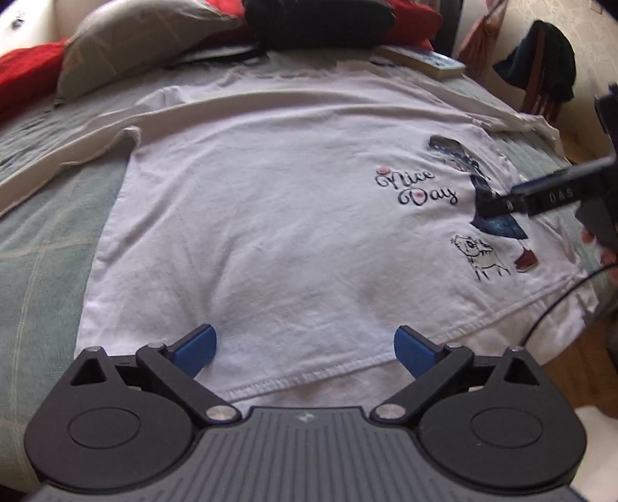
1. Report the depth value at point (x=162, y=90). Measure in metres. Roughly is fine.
0.30
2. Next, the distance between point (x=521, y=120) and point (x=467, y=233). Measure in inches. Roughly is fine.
17
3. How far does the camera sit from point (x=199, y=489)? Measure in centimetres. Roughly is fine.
4
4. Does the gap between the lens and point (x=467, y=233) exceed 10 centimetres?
Yes
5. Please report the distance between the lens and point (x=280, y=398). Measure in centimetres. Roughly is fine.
13
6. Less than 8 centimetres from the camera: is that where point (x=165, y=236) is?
No
